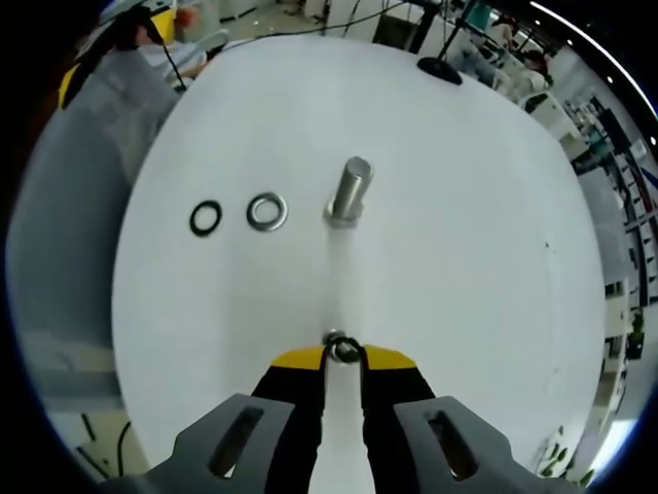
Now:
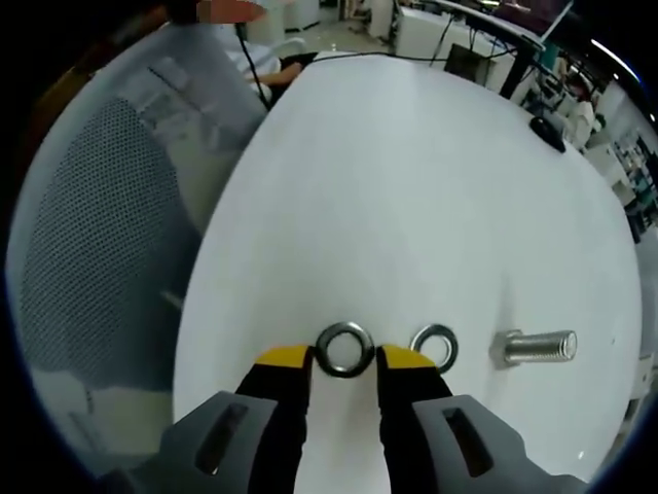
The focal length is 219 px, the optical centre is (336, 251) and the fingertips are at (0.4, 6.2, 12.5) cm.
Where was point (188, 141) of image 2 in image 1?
[127, 136]
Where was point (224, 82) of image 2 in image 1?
[151, 86]
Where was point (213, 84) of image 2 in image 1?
[143, 89]
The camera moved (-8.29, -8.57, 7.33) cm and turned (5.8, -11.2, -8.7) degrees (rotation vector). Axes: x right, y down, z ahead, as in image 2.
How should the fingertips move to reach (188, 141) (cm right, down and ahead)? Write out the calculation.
In image 1: (127, 136)
Lens distortion: too large to triangulate
Estimated depth ~ 16.5 cm
Right of the camera ~ -15.2 cm
Down from the camera ~ -11.3 cm
From the fingertips = (right, down, depth) - fingertips = (-15.2, -11.3, 16.5) - (0.4, 6.2, 12.5) = (-15.6, -17.5, 4.0) cm
Would closing now pinch that exact spot? no
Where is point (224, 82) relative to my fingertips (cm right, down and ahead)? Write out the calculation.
In image 1: (151, 86)
Lens distortion: too large to triangulate
Estimated depth ~ 14.9 cm
Right of the camera ~ -11.3 cm
Down from the camera ~ -17.0 cm
From the fingertips = (right, down, depth) - fingertips = (-11.3, -17.0, 14.9) - (0.4, 6.2, 12.5) = (-11.7, -23.2, 2.4) cm
Would closing now pinch that exact spot? no
